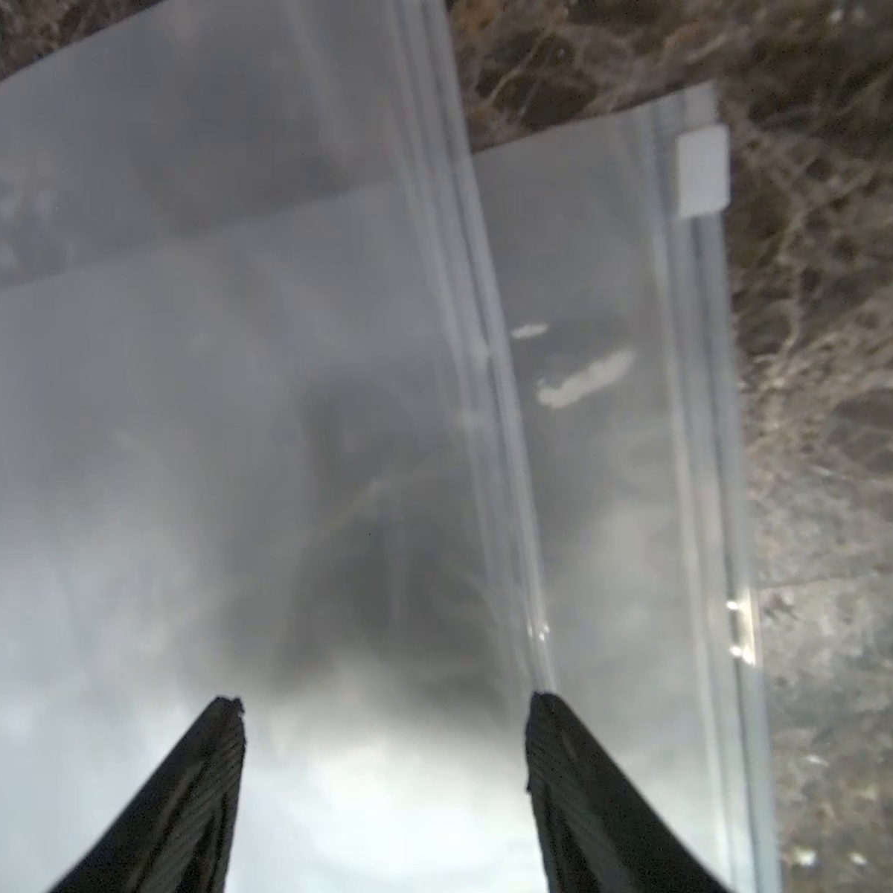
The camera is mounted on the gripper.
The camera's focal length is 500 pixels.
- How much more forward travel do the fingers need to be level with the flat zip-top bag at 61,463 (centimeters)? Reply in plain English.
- Only counting the approach direction, the flat zip-top bag at 61,463 is forward of the fingertip plane by 4.3 cm.
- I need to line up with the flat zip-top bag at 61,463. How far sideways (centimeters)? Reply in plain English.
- The side offset from the fingertips to the flat zip-top bag at 61,463 works out to 7.6 cm to the left.
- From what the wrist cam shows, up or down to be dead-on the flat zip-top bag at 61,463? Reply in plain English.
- For the jaws to point directly at the flat zip-top bag at 61,463, the camera frame direction is up.
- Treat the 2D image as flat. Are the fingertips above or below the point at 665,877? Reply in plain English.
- The fingertips appear above the point at 665,877 in the 2D image.
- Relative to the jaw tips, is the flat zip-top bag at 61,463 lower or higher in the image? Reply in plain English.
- The flat zip-top bag at 61,463 is higher in the image.
